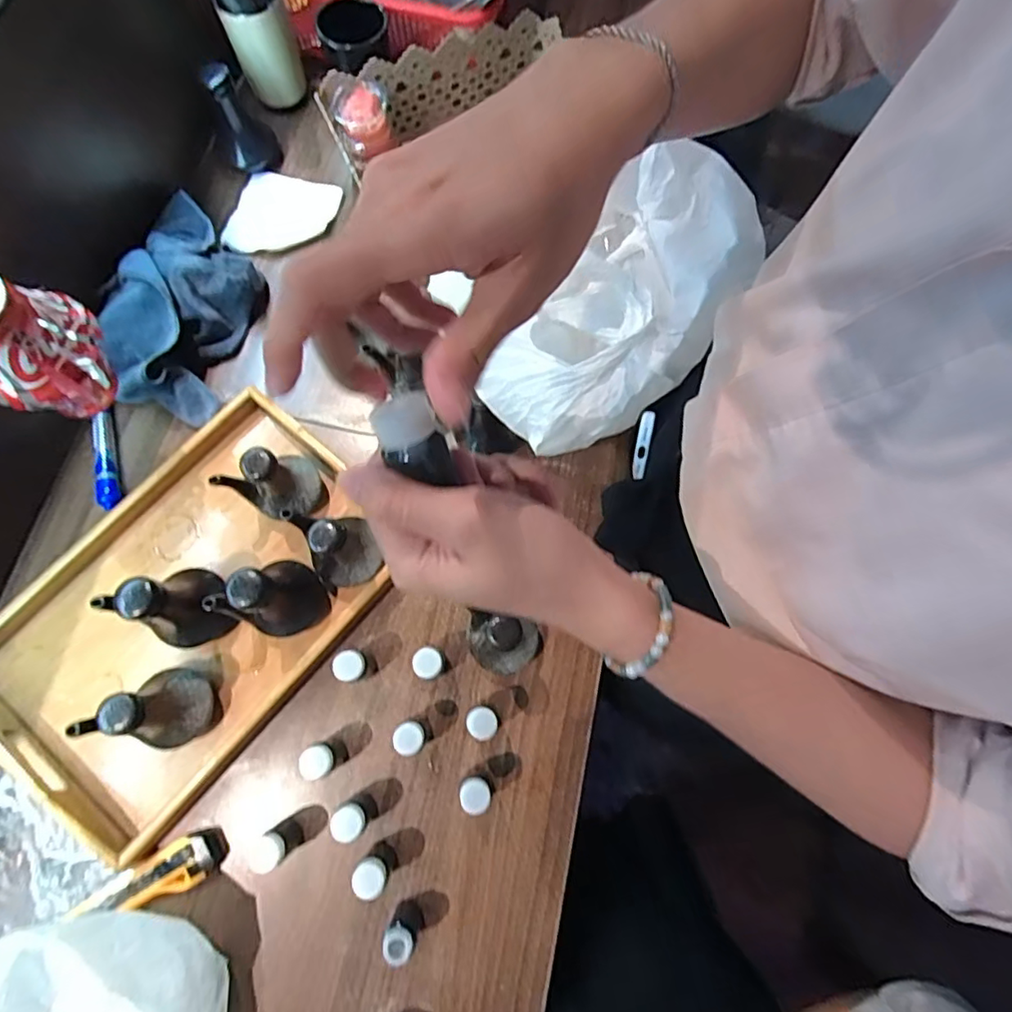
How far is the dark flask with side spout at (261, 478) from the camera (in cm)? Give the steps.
Endpoints: (209, 479), (328, 499)
Actual size ≈ 11.5 cm
Size in the image = √((328 - 209)² + (499 - 479)²) = 121 px
Focal length ≈ 570 px
Depth = focal length × actual size / size in the image = 570 × 11.5 / 121 = 54.2 cm
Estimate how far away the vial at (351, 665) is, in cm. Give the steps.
Endpoints: (330, 665), (373, 665)
Actual size ≈ 3.9 cm
Size in the image = 373 - 330 = 43 px
Depth = focal length × actual size / size in the image = 570 × 3.9 / 43 = 51.7 cm
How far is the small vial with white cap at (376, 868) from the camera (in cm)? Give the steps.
Endpoints: (387, 843), (358, 899)
Actual size ≈ 5.4 cm
Size in the image = √((387 - 358)² + (899 - 843)²) = 63 px
Depth = focal length × actual size / size in the image = 570 × 5.4 / 63 = 48.9 cm
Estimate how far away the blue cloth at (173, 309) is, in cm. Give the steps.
Endpoints: (207, 216), (120, 403)
Actual size ≈ 22.2 cm
Size in the image = √((207 - 120)² + (403 - 216)²) = 206 px
Depth = focal length × actual size / size in the image = 570 × 22.2 / 206 = 61.4 cm
